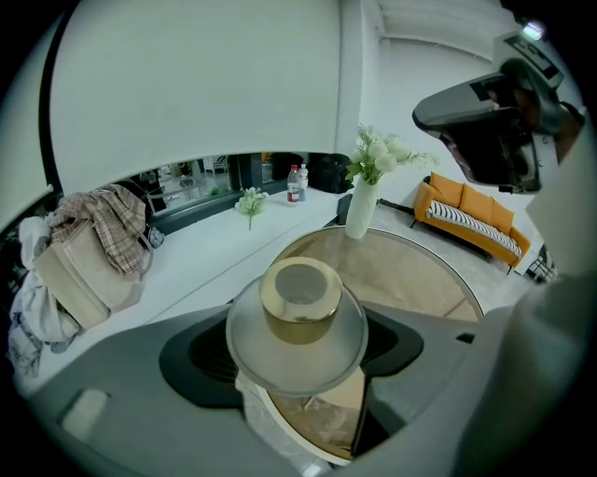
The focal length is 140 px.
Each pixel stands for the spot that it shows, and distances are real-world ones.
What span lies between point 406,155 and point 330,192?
86.4 cm

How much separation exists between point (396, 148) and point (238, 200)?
0.785 metres

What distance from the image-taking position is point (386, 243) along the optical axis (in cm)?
45.2

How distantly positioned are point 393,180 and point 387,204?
39.6cm

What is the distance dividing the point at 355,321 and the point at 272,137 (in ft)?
2.817

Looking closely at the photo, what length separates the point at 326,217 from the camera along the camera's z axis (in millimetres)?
1186

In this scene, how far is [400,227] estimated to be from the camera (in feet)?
4.837

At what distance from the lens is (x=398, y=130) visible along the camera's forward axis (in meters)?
1.436

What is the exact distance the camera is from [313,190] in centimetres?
112.7

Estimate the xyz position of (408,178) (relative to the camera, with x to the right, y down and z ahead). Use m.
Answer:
(1.639, -0.857, 1.677)

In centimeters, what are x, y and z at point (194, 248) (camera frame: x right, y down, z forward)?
(-39.1, 4.6, 46.9)

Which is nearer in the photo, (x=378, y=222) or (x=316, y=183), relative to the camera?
(x=316, y=183)

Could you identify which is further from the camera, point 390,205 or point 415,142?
point 390,205

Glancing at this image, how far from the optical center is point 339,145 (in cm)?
121.7

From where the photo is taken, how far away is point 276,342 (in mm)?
72

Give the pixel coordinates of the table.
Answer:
[420, 280]

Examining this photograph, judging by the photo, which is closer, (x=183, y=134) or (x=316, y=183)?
(x=183, y=134)

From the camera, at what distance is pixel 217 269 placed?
481 millimetres

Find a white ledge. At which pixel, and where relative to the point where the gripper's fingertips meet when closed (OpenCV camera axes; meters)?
(187, 272), offset (-0.368, 0.066, 0.276)
